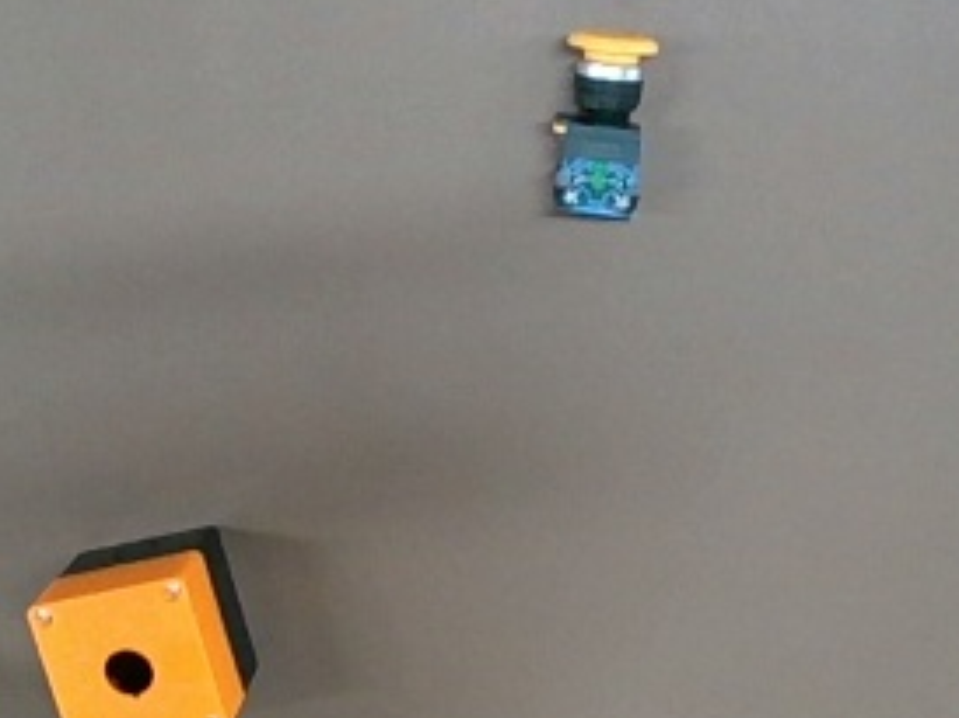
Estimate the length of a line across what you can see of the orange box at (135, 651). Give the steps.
Physical size ≈ 8.7 cm
Opposite edges: (48, 677), (243, 619)
Size in pixels = √((243 - 48)² + (677 - 619)²) = 203 px
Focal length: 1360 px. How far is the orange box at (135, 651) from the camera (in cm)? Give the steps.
Depth = focal length × physical size / size in pixels = 1360 × 8.7 / 203 = 58.3 cm
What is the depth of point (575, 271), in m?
0.615
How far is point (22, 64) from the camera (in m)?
0.594
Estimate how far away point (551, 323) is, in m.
0.620
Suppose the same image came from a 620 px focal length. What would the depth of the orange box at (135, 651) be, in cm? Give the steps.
Depth = focal length × physical size / size in pixels = 620 × 8.7 / 203 = 26.6 cm
